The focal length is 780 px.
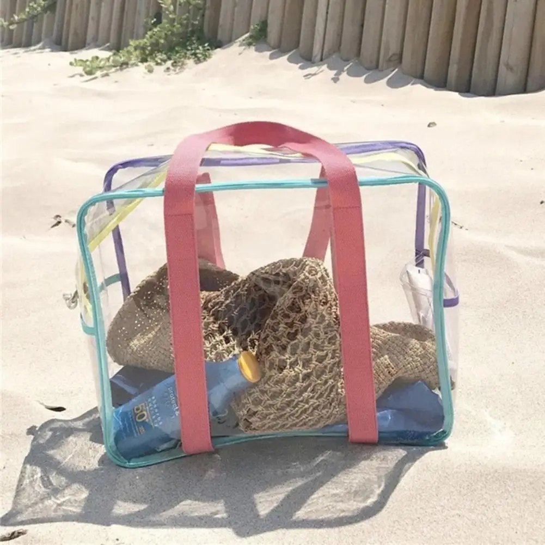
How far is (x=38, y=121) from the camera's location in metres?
3.44

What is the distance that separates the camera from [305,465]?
4.30ft

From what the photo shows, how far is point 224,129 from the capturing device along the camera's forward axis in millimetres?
1420

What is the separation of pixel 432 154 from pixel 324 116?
595 millimetres

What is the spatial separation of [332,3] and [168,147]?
1.30 m

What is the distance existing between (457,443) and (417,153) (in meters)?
0.56

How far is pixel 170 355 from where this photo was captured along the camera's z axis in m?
1.39

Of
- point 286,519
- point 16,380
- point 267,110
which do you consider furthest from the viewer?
point 267,110

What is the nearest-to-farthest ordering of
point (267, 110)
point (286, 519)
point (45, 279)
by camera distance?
point (286, 519) → point (45, 279) → point (267, 110)

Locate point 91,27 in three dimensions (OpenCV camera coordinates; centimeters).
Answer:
(-123, -166, 532)

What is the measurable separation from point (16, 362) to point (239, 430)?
67cm

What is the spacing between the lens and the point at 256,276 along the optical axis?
56.4 inches

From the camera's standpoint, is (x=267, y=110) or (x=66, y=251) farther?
(x=267, y=110)

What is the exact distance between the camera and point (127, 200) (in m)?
1.33

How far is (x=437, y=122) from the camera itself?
2994 millimetres

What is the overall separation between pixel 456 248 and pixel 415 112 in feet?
3.93

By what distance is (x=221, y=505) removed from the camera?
124 cm

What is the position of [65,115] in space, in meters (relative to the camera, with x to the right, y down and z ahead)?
(-0.93, -0.71, 3.53)

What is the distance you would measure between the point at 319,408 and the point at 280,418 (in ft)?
0.22

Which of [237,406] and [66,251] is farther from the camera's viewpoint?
[66,251]

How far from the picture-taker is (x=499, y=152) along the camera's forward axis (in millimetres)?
2650

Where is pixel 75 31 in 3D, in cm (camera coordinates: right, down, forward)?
(-136, -166, 539)
